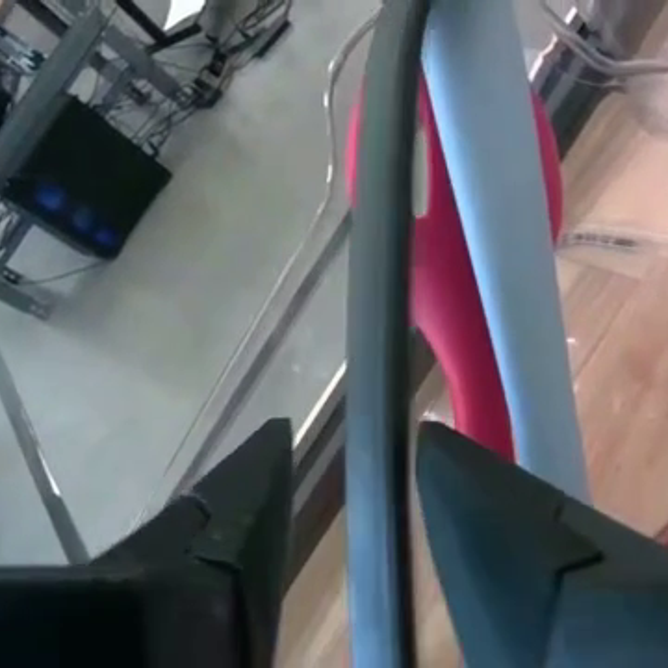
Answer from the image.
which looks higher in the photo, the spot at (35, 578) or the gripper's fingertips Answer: the gripper's fingertips
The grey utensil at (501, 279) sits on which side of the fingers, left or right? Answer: right
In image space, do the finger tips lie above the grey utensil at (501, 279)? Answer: no
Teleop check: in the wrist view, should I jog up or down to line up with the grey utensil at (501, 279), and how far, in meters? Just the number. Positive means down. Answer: -0.026
